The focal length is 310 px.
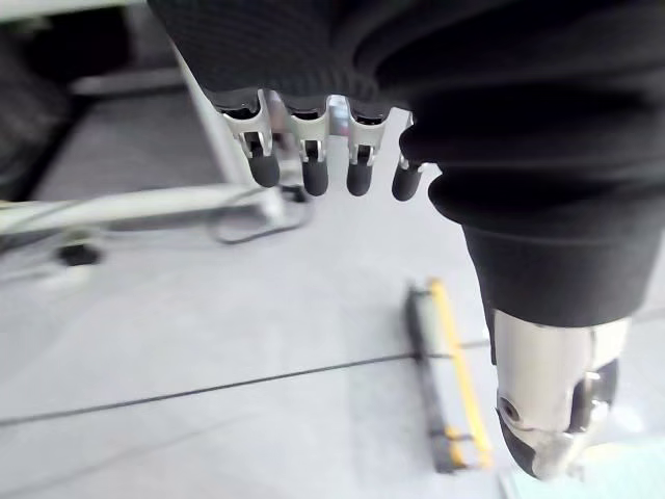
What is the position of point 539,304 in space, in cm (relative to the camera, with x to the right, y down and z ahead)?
(7.5, 1.7, 11.9)

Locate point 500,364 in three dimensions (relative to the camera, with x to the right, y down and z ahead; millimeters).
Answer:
(85, 56, 167)

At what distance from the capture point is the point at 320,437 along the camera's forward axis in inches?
20.77

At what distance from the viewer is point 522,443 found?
0.616 ft

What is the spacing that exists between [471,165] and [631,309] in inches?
3.61

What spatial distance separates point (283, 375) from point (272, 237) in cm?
34.6

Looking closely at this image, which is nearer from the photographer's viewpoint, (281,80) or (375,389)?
(281,80)

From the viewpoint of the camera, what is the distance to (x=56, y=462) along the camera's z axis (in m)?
0.529

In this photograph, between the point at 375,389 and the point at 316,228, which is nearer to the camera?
the point at 375,389

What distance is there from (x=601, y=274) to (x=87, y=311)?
2.926ft

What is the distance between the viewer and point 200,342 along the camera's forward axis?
64.4 centimetres

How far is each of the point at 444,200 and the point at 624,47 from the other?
0.048 m

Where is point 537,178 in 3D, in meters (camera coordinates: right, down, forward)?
(0.044, -0.018, 0.070)

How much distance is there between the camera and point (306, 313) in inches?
26.14

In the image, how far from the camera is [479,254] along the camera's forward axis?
0.338ft

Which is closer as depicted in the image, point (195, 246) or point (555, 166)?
point (555, 166)

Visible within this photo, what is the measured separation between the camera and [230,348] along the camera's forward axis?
630 millimetres

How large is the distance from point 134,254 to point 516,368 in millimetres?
877

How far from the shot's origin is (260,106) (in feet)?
0.474

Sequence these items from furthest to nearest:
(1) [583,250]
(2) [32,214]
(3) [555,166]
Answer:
(2) [32,214], (1) [583,250], (3) [555,166]

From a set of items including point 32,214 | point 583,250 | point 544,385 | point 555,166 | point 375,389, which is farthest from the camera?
point 32,214

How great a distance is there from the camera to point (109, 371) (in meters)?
0.619

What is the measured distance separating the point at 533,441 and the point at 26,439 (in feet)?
2.625
